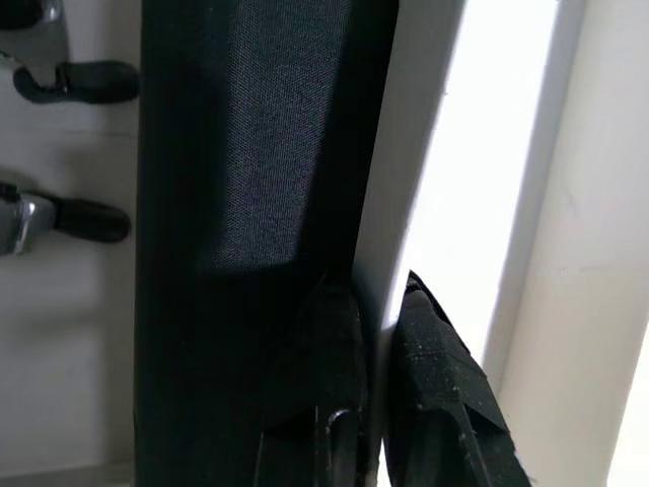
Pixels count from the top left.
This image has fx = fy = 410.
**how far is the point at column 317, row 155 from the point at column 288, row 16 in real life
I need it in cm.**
3.3 cm

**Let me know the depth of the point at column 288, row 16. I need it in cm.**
9.7 cm

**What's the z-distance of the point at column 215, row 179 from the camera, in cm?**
10.1 cm

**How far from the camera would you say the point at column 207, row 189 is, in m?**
0.102 m

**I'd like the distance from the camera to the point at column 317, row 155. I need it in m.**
0.099 m

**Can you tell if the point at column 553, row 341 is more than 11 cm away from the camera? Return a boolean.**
True

